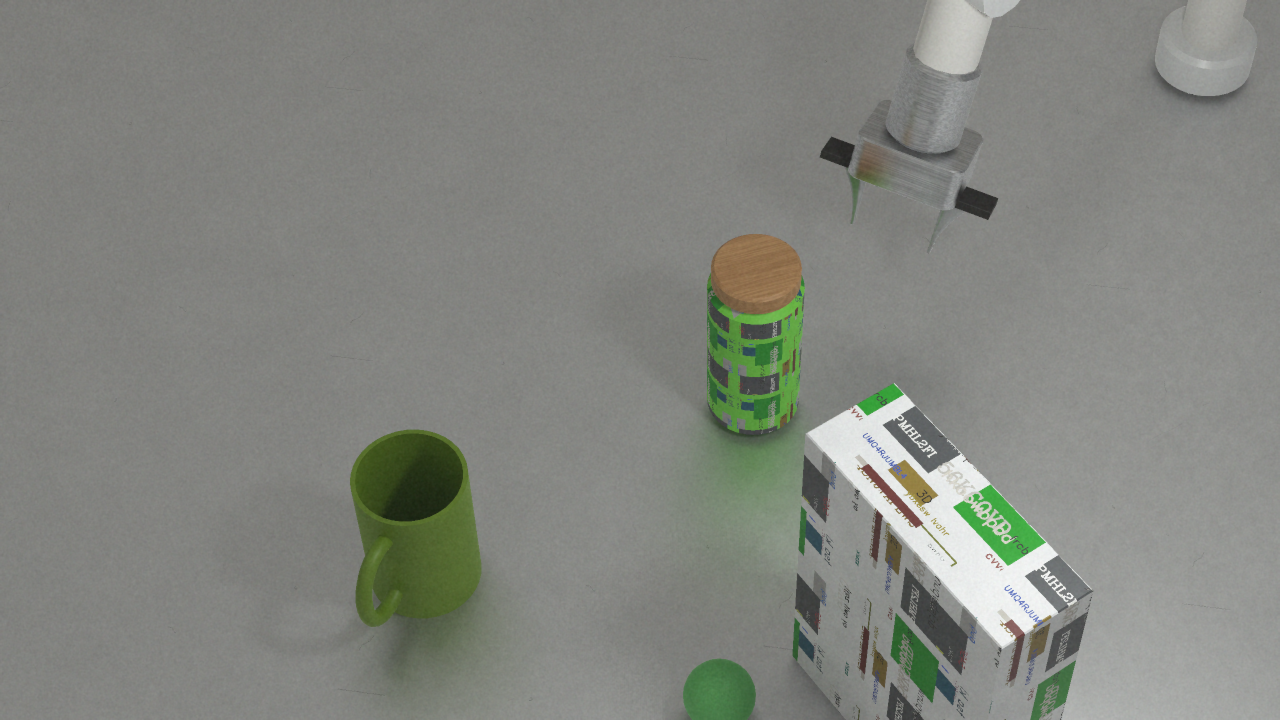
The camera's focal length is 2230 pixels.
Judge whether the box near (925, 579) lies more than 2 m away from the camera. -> No
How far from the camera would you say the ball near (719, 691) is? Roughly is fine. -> 1.3 m
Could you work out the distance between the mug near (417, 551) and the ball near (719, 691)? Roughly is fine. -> 0.2 m
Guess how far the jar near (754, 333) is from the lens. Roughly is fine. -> 1.4 m
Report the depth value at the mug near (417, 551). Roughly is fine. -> 1.3 m
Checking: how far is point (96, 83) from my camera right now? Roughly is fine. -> 1.7 m
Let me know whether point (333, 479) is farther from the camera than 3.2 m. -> No
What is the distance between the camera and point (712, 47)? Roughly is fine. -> 1.7 m
